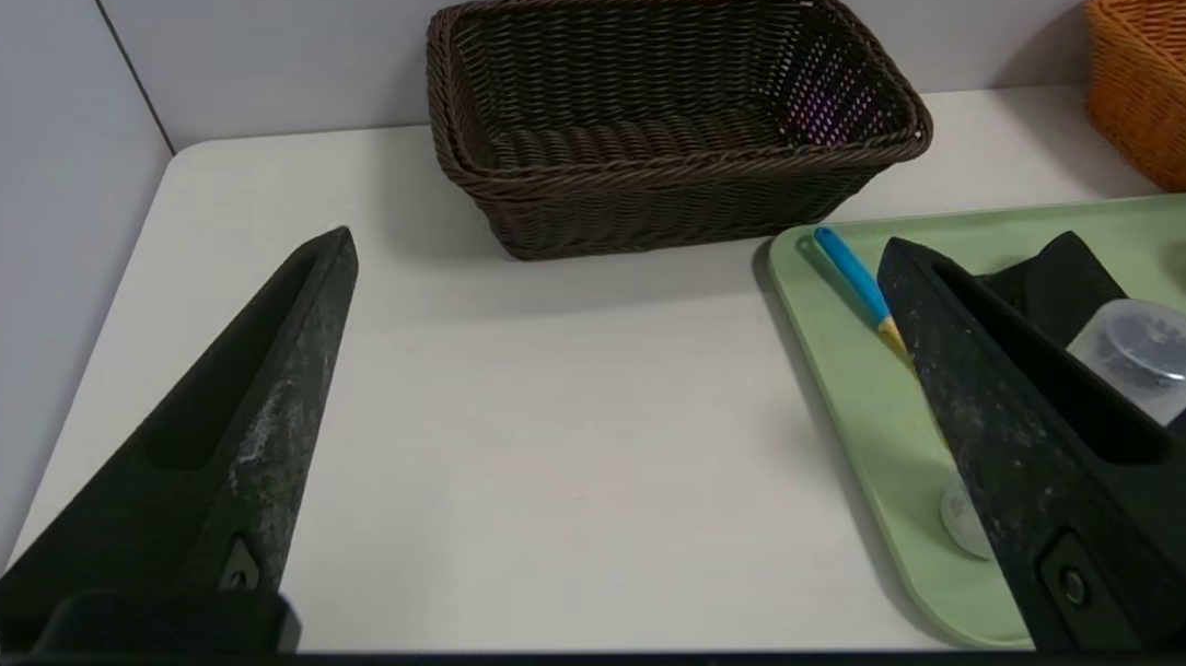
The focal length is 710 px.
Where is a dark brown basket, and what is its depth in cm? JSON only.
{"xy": [663, 117], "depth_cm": 56.7}
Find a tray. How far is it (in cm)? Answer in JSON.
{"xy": [1154, 235], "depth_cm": 48.9}
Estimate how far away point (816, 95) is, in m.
0.52
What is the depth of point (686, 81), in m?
0.55
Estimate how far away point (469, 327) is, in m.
0.44
